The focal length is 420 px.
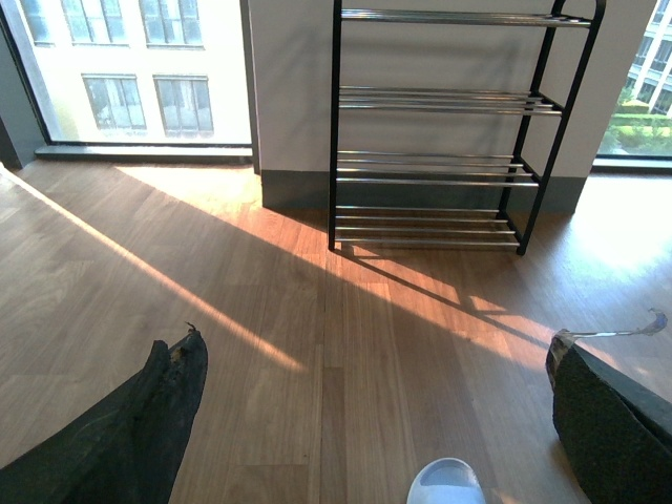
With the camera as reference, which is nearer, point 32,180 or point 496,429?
point 496,429

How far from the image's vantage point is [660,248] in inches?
42.88

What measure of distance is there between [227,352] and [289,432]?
0.643ft

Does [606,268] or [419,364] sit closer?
[419,364]

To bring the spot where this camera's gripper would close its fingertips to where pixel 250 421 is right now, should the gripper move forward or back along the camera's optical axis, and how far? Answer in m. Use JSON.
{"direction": "forward", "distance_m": 0.544}

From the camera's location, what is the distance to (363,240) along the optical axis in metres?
1.079

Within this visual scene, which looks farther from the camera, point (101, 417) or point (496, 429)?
point (496, 429)

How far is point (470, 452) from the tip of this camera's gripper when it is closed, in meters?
0.605

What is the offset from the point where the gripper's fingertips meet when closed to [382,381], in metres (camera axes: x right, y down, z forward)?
(0.071, 0.188, 0.607)

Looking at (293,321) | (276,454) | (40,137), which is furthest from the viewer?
(40,137)

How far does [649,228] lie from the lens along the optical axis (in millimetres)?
1177

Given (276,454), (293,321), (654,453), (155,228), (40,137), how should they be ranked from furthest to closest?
(40,137)
(155,228)
(293,321)
(276,454)
(654,453)

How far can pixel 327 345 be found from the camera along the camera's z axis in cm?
76.7

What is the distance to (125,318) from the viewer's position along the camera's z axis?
0.810m

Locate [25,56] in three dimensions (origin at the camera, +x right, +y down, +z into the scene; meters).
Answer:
(-1.114, -0.726, 1.495)

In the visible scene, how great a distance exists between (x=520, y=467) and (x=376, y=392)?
0.234m

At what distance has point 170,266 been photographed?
959mm

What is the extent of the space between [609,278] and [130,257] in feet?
3.674

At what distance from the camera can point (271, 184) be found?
1241mm

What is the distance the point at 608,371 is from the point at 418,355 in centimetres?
69.5

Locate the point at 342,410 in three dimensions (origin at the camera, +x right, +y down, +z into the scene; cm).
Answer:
(1.1, 24.2, 66.6)

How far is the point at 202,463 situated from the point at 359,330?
1.149 ft

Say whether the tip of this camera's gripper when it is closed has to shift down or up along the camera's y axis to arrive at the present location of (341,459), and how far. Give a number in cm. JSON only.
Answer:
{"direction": "down", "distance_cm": 26.8}

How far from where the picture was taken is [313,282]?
917 mm

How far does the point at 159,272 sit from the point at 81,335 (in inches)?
8.44

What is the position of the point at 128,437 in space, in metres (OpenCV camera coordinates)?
(-0.034, 0.029, 0.068)

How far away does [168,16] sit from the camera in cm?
150.6
